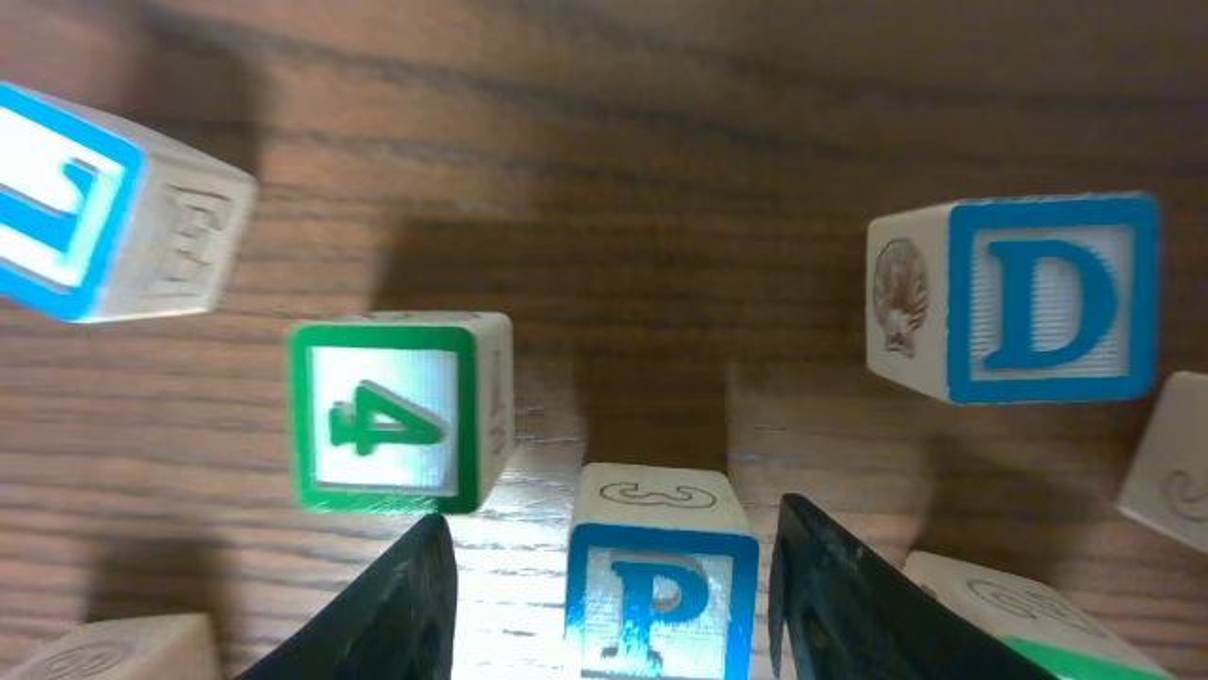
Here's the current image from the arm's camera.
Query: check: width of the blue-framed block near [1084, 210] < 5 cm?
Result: yes
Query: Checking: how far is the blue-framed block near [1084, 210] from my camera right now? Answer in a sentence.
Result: The camera is separated from the blue-framed block near [1084, 210] by 8.7 cm.
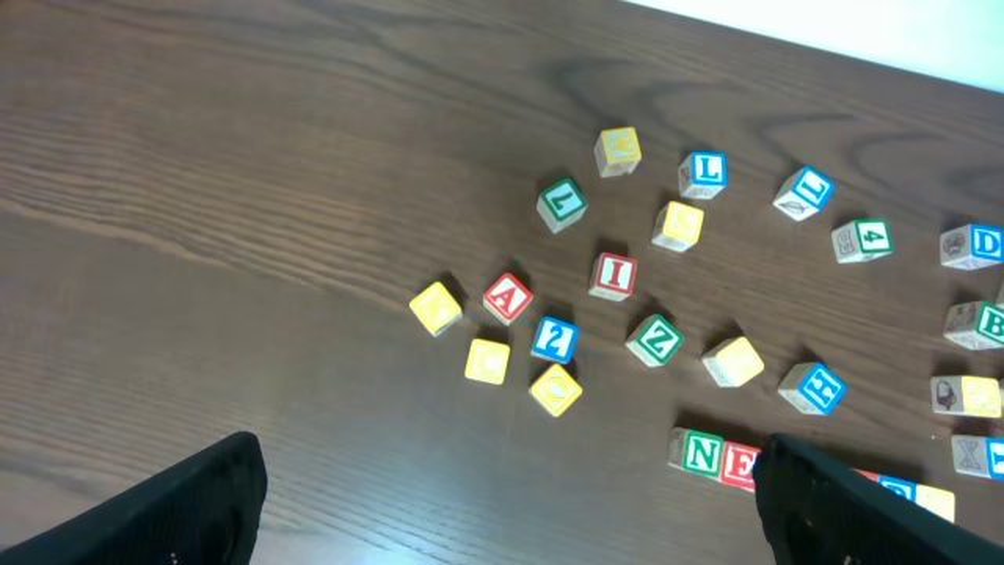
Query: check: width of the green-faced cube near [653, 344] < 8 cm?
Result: yes
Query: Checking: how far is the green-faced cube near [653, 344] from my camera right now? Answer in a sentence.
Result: The camera is separated from the green-faced cube near [653, 344] by 40.0 cm.
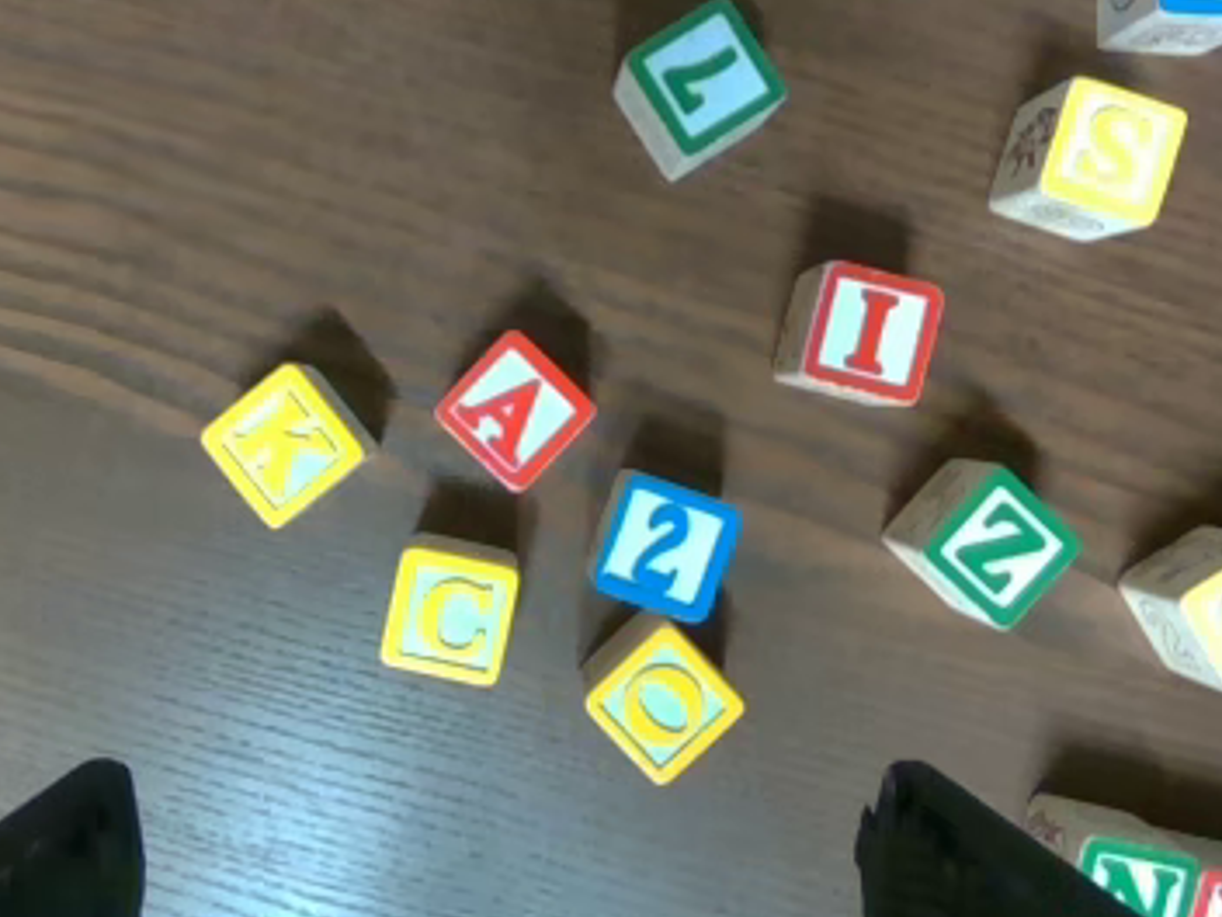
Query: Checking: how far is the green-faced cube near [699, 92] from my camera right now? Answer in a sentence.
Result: The camera is separated from the green-faced cube near [699, 92] by 27.4 cm.
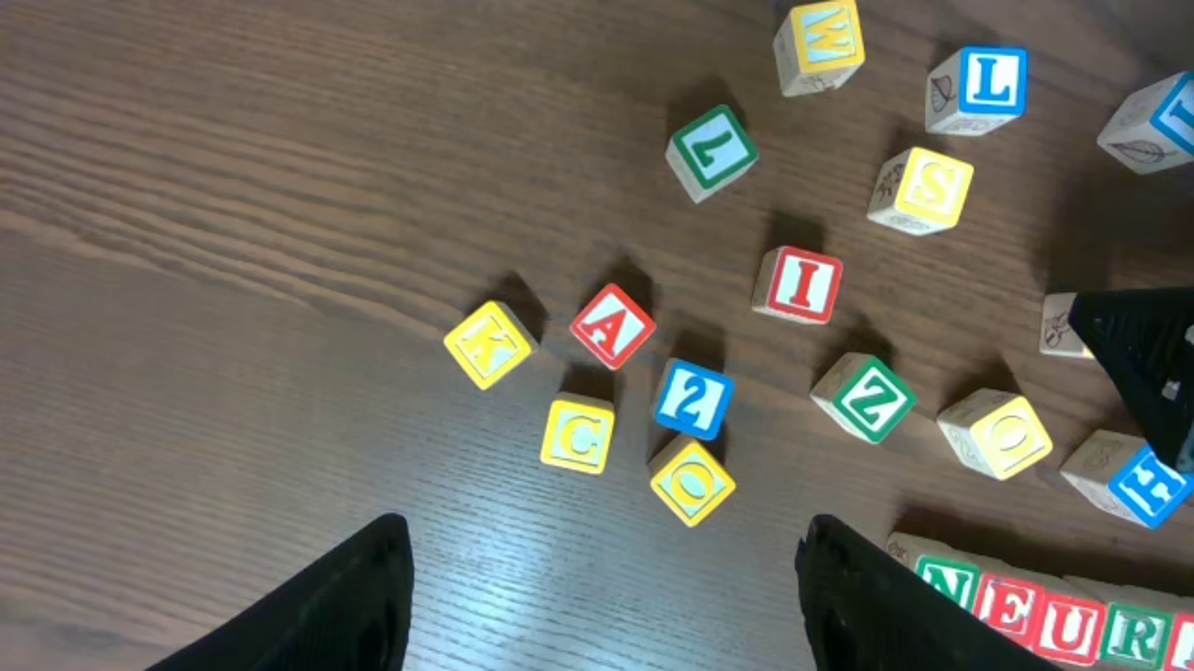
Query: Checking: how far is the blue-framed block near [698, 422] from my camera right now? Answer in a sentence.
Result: The camera is separated from the blue-framed block near [698, 422] by 27.6 cm.
